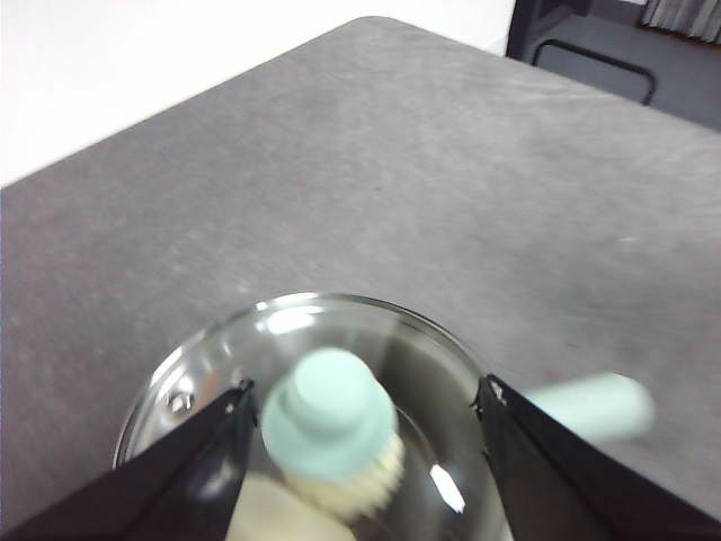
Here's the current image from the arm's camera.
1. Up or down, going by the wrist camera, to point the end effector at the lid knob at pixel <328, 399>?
Down
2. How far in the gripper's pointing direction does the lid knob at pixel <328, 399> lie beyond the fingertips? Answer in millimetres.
~42 mm
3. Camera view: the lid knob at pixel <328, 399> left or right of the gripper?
Left
